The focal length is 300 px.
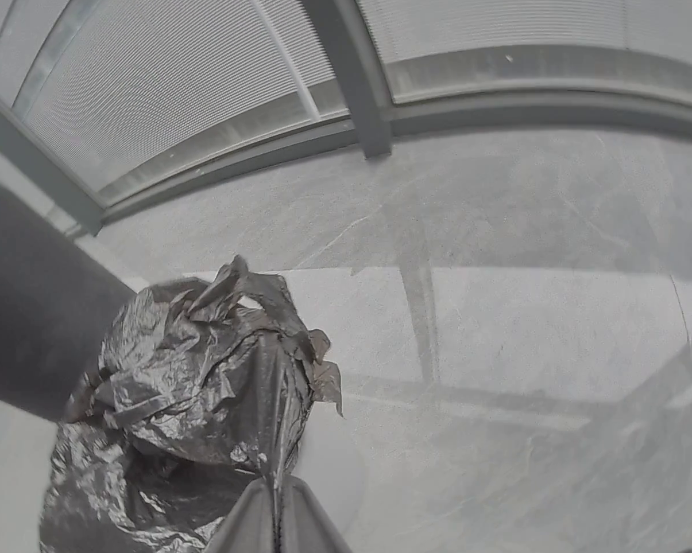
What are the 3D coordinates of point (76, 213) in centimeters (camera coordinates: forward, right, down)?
(102.5, -121.4, -34.8)

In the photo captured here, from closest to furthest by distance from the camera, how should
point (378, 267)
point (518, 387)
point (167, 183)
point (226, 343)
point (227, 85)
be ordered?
point (226, 343) < point (518, 387) < point (378, 267) < point (227, 85) < point (167, 183)

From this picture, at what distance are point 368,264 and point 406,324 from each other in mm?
118

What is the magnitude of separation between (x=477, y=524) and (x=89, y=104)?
1370mm

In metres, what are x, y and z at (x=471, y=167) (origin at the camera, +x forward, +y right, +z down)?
(0.524, 0.227, -0.195)

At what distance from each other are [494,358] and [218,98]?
0.851 meters

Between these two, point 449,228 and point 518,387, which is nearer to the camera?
point 518,387

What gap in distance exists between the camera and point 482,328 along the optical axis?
1.196 ft

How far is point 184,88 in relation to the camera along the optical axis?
0.680 m

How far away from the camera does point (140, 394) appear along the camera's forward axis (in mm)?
116

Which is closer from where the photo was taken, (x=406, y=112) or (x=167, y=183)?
(x=406, y=112)

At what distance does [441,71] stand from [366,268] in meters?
0.462

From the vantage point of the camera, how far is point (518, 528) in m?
0.218

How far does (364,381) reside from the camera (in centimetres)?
36.9

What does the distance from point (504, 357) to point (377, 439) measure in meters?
0.177

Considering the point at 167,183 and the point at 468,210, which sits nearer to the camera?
the point at 468,210

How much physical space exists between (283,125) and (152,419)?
32.04 inches

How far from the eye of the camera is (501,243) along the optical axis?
421 mm

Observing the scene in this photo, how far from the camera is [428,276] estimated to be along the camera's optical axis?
1.406 ft

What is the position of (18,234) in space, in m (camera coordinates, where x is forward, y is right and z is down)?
(0.245, -0.421, -0.078)

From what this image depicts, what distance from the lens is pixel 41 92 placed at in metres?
0.632

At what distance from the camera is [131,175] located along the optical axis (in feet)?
3.198

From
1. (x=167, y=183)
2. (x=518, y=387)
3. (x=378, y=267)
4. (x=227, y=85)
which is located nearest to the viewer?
(x=518, y=387)
